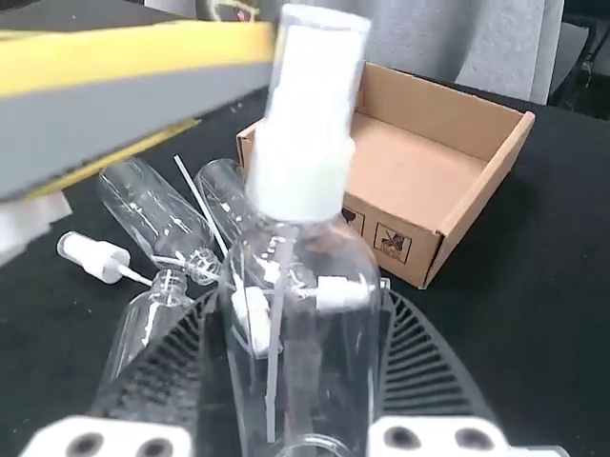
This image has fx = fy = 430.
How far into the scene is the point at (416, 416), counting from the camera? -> ~81 millimetres
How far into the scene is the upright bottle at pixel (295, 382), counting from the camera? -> ~108 millimetres
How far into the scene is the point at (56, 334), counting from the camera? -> ~249 millimetres
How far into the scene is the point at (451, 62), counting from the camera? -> ~494 millimetres
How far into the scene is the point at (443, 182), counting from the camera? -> ~324 millimetres
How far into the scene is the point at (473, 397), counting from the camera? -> ~84 millimetres
